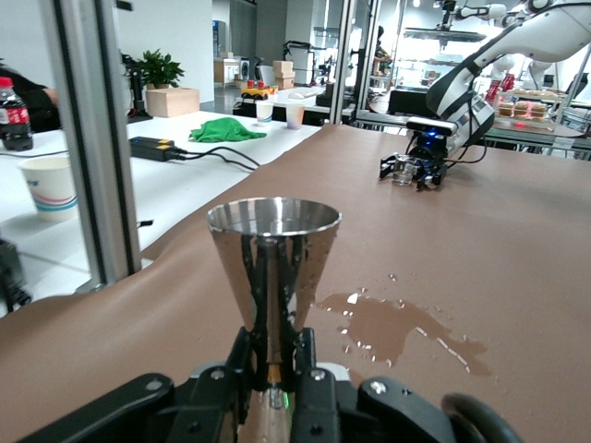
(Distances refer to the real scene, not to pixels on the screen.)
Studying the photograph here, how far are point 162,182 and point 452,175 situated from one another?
702mm

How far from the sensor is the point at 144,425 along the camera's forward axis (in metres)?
0.105

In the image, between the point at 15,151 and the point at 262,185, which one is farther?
the point at 15,151

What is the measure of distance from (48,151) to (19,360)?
0.740 m

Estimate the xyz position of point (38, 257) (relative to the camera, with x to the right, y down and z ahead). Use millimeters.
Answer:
(-324, 41, 442)

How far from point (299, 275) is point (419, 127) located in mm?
768

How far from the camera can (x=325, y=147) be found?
108.0 cm

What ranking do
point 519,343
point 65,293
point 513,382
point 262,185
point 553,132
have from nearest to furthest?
point 513,382 → point 519,343 → point 65,293 → point 262,185 → point 553,132

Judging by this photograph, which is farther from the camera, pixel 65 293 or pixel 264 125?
pixel 264 125

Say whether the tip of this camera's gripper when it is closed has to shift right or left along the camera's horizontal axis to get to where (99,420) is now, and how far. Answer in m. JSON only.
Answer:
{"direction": "left", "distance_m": 0.042}

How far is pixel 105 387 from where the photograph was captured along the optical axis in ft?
0.891

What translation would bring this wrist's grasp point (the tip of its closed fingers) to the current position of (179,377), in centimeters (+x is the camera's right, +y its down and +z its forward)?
(-8.6, 6.1, 12.3)

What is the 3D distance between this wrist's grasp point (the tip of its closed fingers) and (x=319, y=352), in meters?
0.176

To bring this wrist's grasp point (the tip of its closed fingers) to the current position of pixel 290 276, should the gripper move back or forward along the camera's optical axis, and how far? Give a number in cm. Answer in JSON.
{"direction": "back", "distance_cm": 5.0}

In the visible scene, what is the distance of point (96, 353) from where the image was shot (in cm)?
30.3

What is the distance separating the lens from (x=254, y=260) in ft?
0.361

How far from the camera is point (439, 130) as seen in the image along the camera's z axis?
778mm

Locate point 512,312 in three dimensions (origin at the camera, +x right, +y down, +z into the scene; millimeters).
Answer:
(247, 100, 408)

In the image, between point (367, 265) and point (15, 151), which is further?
point (15, 151)

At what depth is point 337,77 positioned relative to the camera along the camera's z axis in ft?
4.567

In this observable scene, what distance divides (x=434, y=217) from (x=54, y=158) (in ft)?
2.088

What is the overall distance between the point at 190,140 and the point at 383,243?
752 millimetres

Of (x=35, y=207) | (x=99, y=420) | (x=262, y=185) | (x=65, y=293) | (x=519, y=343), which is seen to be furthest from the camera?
(x=262, y=185)

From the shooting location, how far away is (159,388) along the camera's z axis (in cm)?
10.9

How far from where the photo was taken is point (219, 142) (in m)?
1.079

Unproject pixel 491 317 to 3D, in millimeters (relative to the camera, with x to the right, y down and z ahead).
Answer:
(216, 103, 396)

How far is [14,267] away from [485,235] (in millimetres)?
644
